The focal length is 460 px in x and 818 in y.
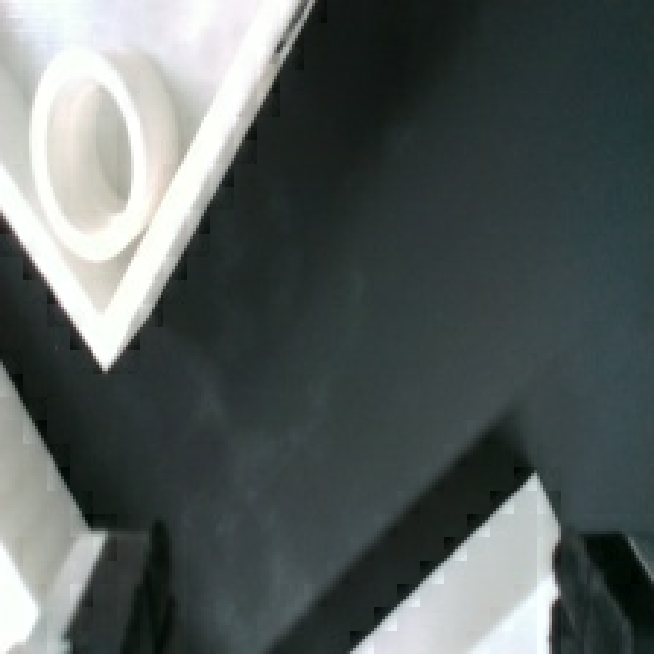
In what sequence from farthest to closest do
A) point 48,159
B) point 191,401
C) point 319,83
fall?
point 191,401, point 319,83, point 48,159

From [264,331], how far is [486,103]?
0.087 metres

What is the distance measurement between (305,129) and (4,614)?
13.9 centimetres

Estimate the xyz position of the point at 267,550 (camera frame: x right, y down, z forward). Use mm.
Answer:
(-25, 51, 182)

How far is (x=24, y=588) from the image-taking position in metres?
0.154

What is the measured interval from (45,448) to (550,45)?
0.642 ft

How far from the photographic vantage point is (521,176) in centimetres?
15.3

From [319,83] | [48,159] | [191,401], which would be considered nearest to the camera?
[48,159]

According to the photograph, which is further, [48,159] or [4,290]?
[4,290]

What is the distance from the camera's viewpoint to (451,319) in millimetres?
162

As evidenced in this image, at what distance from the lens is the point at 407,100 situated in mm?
150

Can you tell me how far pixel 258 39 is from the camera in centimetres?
11.9

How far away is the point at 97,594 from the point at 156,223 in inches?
2.89

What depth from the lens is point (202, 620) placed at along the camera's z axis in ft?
0.617

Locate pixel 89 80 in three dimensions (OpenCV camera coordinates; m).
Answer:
(-0.073, -0.041, 0.139)

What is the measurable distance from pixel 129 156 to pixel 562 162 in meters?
0.142

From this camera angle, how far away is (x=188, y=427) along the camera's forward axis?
173 millimetres

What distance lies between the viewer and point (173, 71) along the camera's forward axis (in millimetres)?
149

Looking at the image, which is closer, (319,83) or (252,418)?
(319,83)

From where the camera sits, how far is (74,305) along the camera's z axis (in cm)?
13.5

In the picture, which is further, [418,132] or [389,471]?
[389,471]

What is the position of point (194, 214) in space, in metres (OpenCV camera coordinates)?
(-0.042, -0.019, 0.142)

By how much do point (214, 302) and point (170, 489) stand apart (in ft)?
0.154
